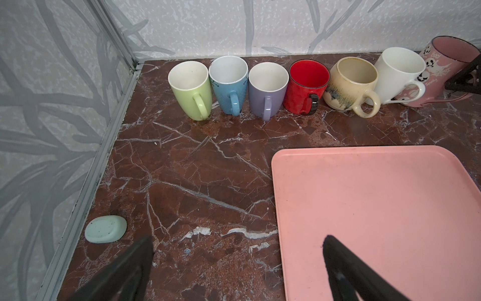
Q1. If the robot picked up the white mug near [399, 73], would it need to carry it left or right to reach the green mug near [188, 77]?
A1. left

Q2. To be placed on the pink tray near [394, 200], does the green mug near [188, 77] have to go down or up in the frame?
A2. down

Q3. Assess: is the green mug near [188, 77] narrow enough for a finger spread of 0.14 m?
A3. yes

Q4. is the green mug near [188, 77] left or right of the pink tray near [394, 200] in this picture?
A4. left

